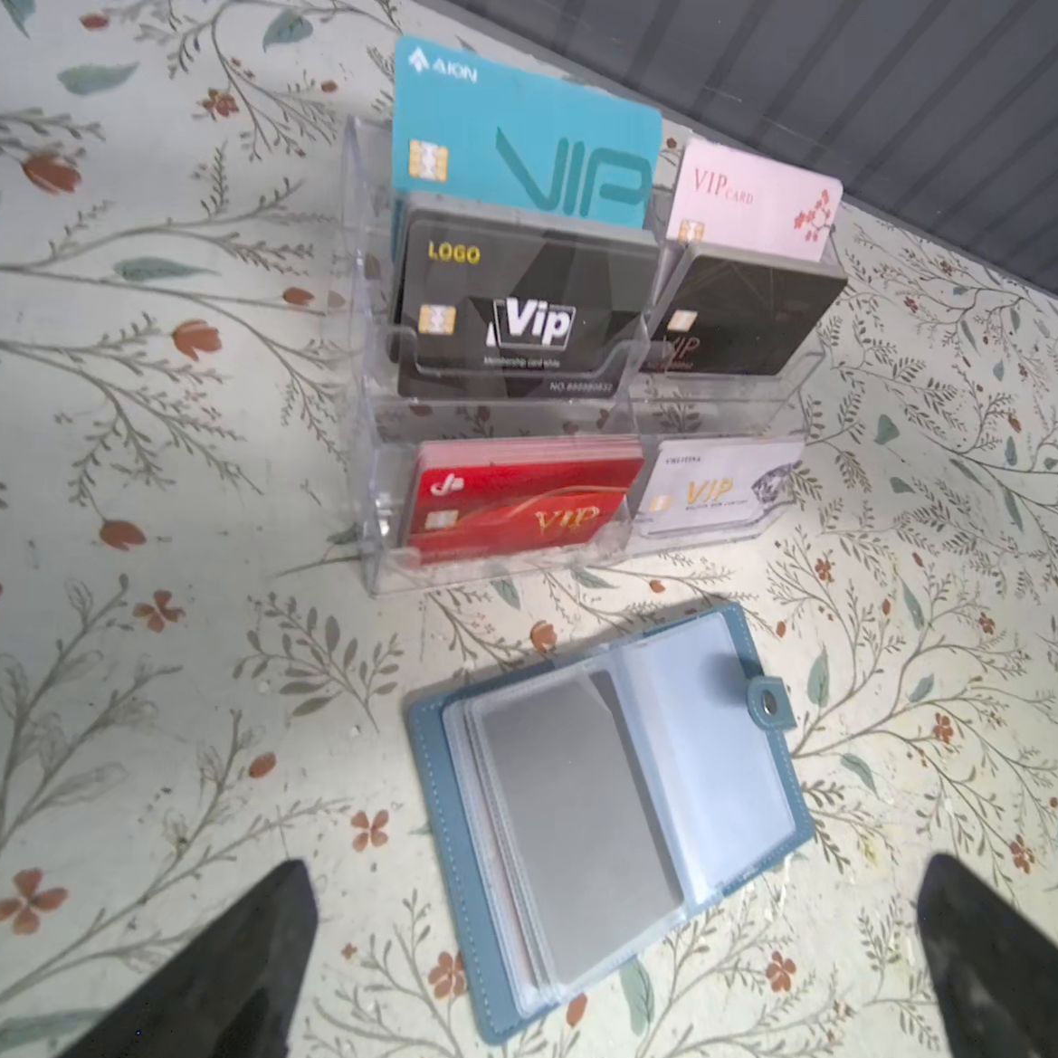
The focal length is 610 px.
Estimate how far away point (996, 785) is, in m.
0.35
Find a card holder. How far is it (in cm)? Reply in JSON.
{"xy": [615, 801], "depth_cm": 22.6}
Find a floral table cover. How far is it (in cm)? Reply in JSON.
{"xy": [79, 665], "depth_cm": 17.9}
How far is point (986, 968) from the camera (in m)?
0.08
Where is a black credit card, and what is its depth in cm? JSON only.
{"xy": [519, 307], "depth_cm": 20.1}
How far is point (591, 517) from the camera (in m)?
0.26
